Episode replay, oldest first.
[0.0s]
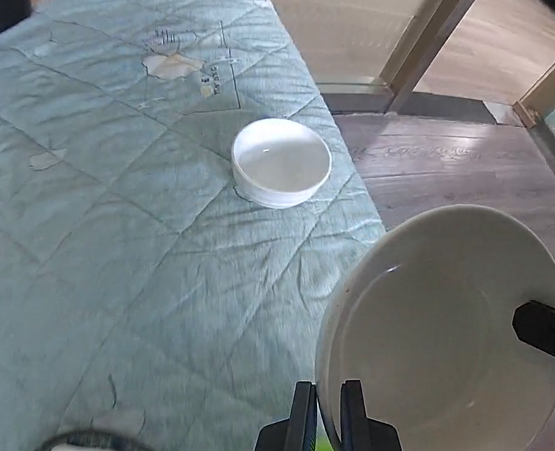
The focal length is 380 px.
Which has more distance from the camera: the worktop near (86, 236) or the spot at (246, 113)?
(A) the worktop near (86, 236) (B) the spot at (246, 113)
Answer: (B)
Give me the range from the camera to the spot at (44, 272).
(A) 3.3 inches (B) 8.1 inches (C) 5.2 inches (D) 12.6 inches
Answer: (D)
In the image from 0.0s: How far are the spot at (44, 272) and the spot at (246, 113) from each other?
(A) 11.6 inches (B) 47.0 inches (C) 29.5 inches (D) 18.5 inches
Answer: (A)
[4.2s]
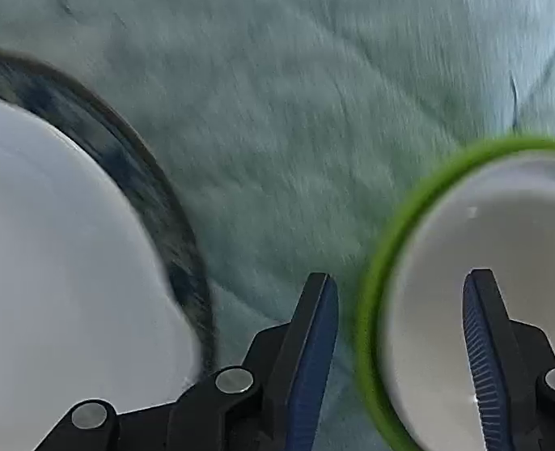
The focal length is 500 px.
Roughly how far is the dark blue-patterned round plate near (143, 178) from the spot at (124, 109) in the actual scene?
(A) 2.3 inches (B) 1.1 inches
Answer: (B)
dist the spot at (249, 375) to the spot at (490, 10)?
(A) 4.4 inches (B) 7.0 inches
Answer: (B)
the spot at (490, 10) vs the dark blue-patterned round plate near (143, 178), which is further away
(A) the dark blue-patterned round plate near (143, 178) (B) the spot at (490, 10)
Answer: (B)
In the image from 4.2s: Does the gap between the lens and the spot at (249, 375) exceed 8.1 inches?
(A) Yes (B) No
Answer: (B)
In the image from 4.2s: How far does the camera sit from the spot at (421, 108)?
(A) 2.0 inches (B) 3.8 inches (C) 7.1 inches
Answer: (C)
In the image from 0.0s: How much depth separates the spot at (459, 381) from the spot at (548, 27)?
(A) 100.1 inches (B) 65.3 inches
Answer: (A)
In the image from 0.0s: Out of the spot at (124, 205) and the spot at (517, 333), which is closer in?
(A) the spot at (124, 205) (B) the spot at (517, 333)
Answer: (B)
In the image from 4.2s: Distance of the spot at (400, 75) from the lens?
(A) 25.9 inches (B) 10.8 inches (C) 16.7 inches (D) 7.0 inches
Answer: (D)
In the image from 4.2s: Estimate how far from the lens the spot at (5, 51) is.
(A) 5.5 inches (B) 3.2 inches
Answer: (A)
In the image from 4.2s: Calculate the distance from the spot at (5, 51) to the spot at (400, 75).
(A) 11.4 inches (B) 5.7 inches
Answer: (B)
